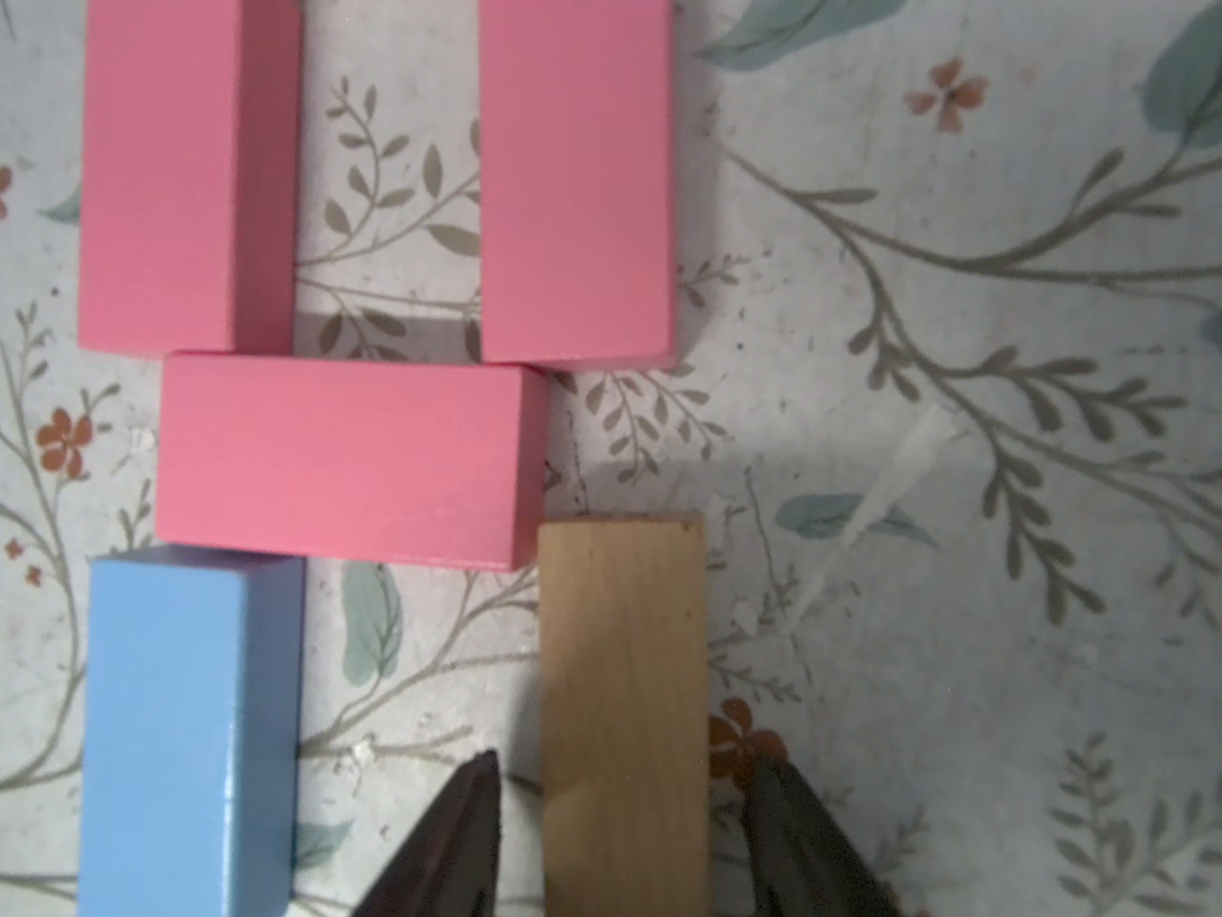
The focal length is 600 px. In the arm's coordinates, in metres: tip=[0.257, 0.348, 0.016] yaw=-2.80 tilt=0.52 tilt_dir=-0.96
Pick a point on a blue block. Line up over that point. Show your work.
Blue block: pixel (195, 612)
Going straight down, the gripper lands at: (636, 795)
Gap right in the picture ≈ -0.069 m
Gap up in the picture ≈ 0.026 m
Picture right, in the arm's axes = (cos(yaw), sin(yaw)) = (cos(-2.80), sin(-2.80)) = (-0.942, -0.335)
Picture up, in the arm's axes = (-sin(yaw), cos(yaw)) = (0.335, -0.942)
Move = gap right · picture right + gap up · picture up = -0.069 · (-0.942, -0.335) + 0.026 · (0.335, -0.942) = (0.074, -0.001) m
New position = tip + move = (0.257, 0.348) + (0.074, -0.001) = (0.331, 0.347) m
Distance to move = √(0.074² + (-0.001)²) = 0.074 m
Already lined up (within 0.02 m)? 0.074 ≥ 0.02, so no
